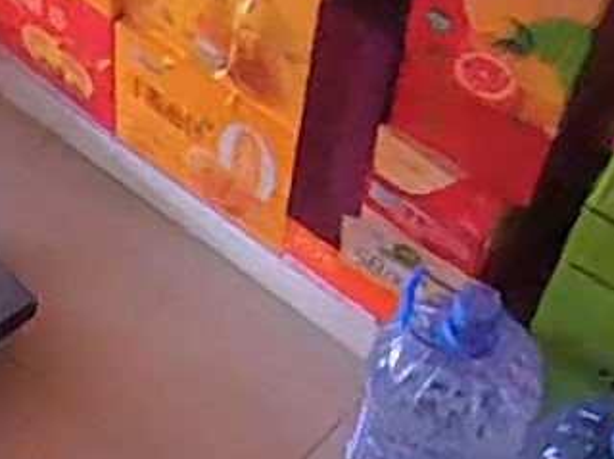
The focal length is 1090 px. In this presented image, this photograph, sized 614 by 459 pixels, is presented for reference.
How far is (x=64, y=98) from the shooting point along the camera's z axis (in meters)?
2.011

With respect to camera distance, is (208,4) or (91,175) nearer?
(208,4)

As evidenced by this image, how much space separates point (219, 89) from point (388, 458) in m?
0.637

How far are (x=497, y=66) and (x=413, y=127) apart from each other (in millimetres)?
178

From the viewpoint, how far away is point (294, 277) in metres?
1.826

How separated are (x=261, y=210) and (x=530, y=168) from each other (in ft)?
1.725

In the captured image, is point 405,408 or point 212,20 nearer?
point 405,408

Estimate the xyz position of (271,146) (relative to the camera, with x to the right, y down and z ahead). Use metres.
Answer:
(-0.057, -0.131, 1.733)

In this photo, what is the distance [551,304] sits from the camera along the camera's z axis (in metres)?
1.406

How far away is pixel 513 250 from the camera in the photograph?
4.947 ft

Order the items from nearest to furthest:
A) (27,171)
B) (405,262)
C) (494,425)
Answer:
(494,425)
(405,262)
(27,171)

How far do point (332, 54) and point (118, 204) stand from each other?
1.851 ft

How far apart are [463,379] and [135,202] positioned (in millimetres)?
843

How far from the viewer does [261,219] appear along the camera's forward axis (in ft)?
5.937

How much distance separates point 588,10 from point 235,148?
70.4cm

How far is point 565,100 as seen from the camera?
52.77 inches

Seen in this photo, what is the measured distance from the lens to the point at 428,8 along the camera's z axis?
1332mm

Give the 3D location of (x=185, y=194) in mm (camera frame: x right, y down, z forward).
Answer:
(-214, -60, 1902)

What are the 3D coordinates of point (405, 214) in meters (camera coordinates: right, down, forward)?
(0.138, -0.021, 1.535)

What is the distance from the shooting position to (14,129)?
2004mm

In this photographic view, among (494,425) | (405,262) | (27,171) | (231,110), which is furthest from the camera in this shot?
(27,171)

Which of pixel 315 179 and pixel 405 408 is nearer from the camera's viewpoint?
pixel 405 408

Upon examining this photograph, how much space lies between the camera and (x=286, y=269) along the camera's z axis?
72.14 inches
